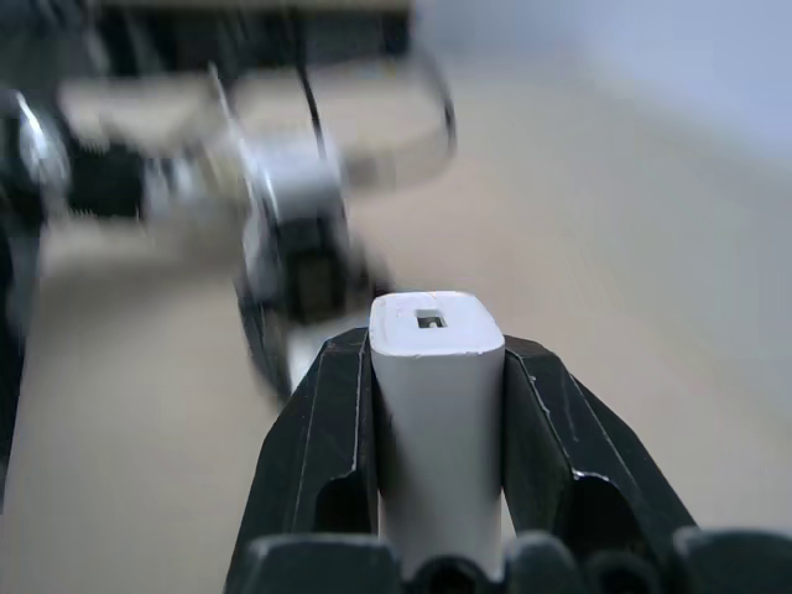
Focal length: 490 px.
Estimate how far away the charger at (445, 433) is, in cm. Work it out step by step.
Real size ≈ 1.8 cm
Endpoints: (391, 433), (500, 433)
Size in the image = 500 − 391 = 109 px
Depth = focal length × real size ÷ size in the image = 490 × 1.8 ÷ 109 = 8.1 cm
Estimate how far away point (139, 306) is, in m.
0.322
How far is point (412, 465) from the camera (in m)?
0.077
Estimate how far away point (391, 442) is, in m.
0.076
